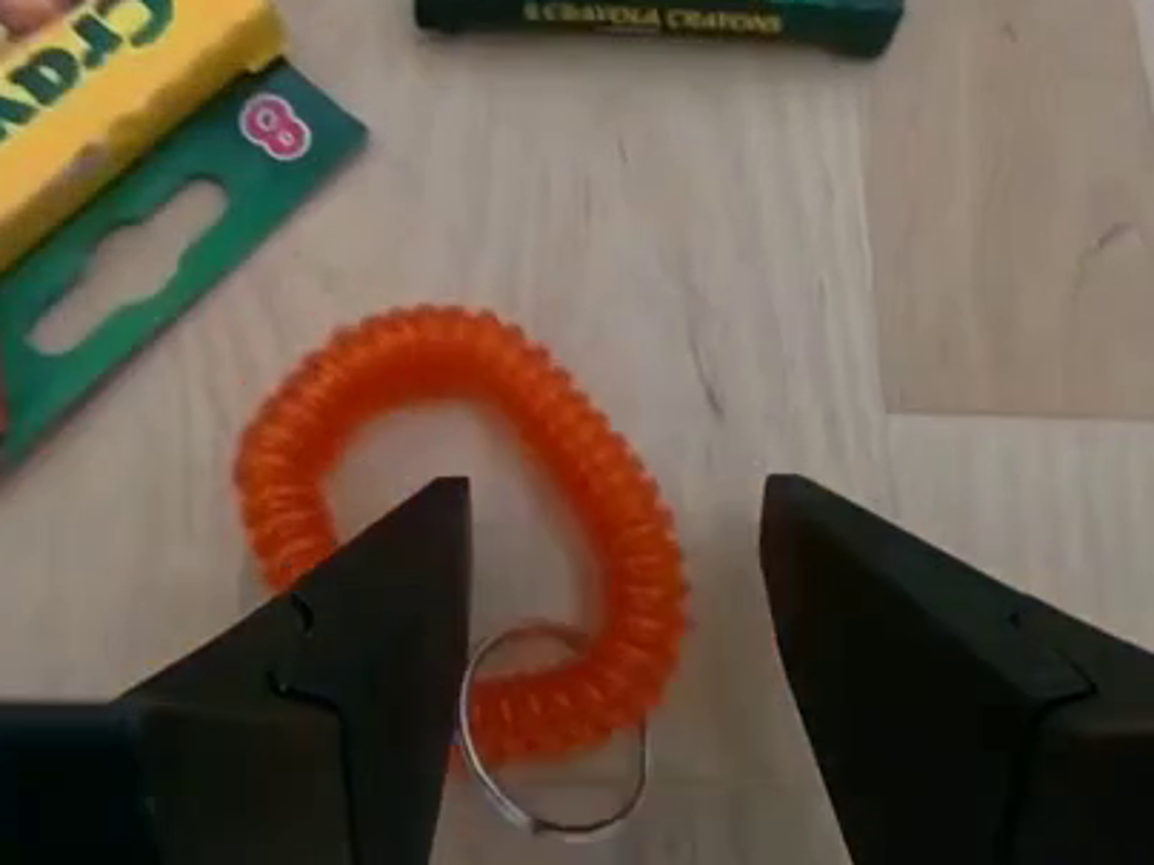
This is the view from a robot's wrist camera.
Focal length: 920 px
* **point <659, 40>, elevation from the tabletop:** 0.0 cm
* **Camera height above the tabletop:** 11.3 cm
